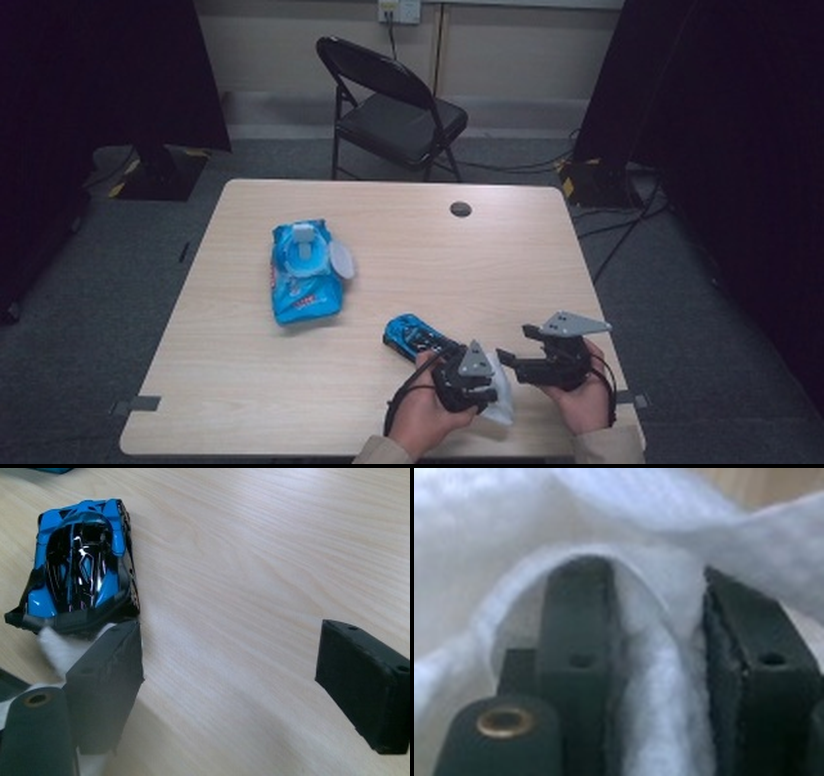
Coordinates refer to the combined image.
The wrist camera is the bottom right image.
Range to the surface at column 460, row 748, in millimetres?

Approx. 54 mm.

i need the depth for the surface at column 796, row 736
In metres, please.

Approx. 0.065 m.

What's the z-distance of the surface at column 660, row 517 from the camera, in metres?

Approx. 0.081 m.

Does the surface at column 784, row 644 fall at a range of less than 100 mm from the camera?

Yes.

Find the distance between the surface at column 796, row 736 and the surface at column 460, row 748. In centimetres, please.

Approx. 3.1 cm.

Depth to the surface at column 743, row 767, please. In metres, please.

Approx. 0.066 m.

